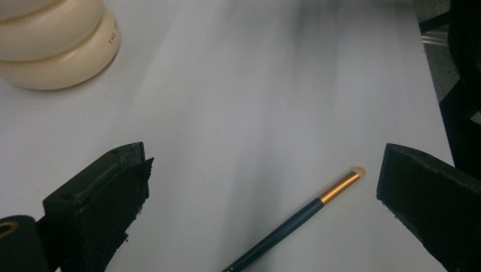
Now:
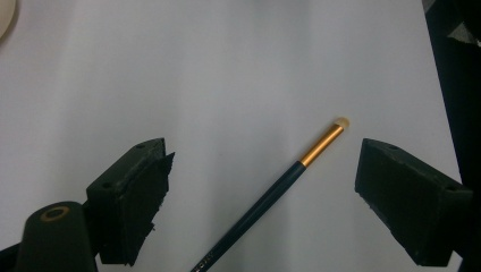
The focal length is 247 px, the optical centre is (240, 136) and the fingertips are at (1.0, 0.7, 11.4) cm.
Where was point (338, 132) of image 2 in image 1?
[355, 178]
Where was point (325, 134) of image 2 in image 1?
[341, 179]
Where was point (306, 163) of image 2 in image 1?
[325, 201]
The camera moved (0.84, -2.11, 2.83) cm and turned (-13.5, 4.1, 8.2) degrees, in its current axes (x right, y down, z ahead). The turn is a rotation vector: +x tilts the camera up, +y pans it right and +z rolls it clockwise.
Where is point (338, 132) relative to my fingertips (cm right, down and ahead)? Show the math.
Same point in image 1: (355, 178)
Lens distortion: small
Without the rotation = (355, 178) rotated by (13.5, -4.1, -8.2) degrees = (334, 104)
Parallax in y = 104 - 132 = -28 px
Pixels from centre = 104 - 136 = -32 px
Depth = (focal length · move down - pixels from centre · move ahead) / parallax = (247 · (-2.11) - (-32) · 2.83) / (-28) = (-521.17 - (-90.56)) / (-28) = -430.61 / (-28) = 15.4 cm
Right of the camera = (x - centre x) · depth / focal length = (338 - 240) · 15.4 / 247 = 6.1 cm
Down from the camera = (y - centre y) · depth / focal length = (132 - 136) · 15.4 / 247 = -0.2 cm
Offset = (right, down, depth) - fingertips = (6.1, -0.2, 15.4) - (1.0, 0.7, 11.4) = (5.1, -0.9, 4.0) cm
If I closed now, would that point be between the fingertips? no
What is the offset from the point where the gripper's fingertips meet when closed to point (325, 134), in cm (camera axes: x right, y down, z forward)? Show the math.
Same point in image 1: (341, 179)
Lens distortion: small
Without the rotation = (341, 179) rotated by (13.5, -4.1, -8.2) degrees = (321, 107)
Parallax in y = 107 - 134 = -27 px
Pixels from centre = 107 - 136 = -29 px
Depth = (focal length · move down - pixels from centre · move ahead) / parallax = (247 · (-2.11) - (-29) · 2.83) / (-27) = (-521.17 - (-82.07)) / (-27) = -439.1 / (-27) = 16.3 cm
Right of the camera = (x - centre x) · depth / focal length = (325 - 240) · 16.3 / 247 = 5.6 cm
Down from the camera = (y - centre y) · depth / focal length = (134 - 136) · 16.3 / 247 = -0.1 cm
Offset = (right, down, depth) - fingertips = (5.6, -0.1, 16.3) - (1.0, 0.7, 11.4) = (4.6, -0.8, 4.9) cm
If I closed now, would that point be between the fingertips? no
